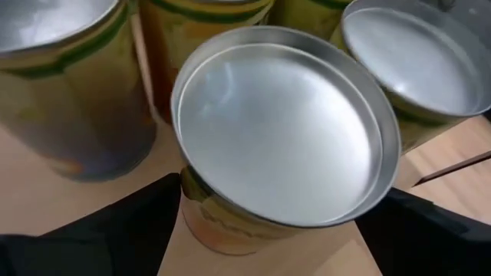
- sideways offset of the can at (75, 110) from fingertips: 7.2 centimetres to the left
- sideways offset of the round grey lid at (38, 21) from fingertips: 7.3 centimetres to the left
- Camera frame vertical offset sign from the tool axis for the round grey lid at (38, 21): up
